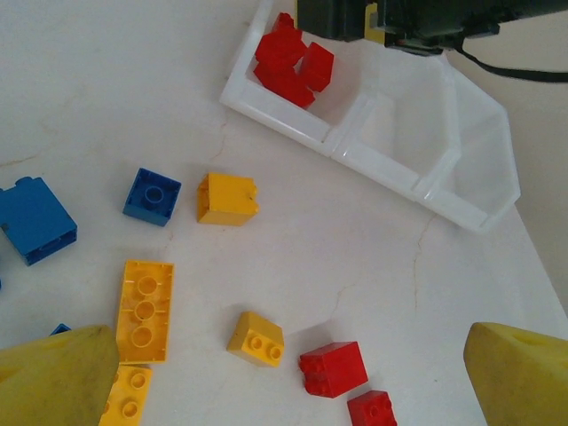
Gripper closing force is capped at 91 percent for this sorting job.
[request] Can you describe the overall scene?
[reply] Red, blue and yellow toy building bricks are scattered over a pale surface. A white tray with compartments stands near the top, with some red pieces inside. Yellow gripper fingers show at the lower edges, and a dark device with a cable is at the top.
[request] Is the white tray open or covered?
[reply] The white tray is open, with no lid on it.
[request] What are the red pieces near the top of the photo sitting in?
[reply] A white divided tray
[request] What's the distance to pixel <9, 106> from the camera position?
[reply] Approximately 24.3 centimeters.
[request] What is the Euclidean distance between the loose red brick at <333, 368> and pixel <153, 394>?
[reply] Approximately 12.9 centimeters.
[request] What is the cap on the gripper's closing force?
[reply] The gripper's closing force is capped at 91 percent.
[request] Which is farther out, the loose red brick at <333, 368> or pixel <553, 246>?
[reply] Pixel <553, 246>.
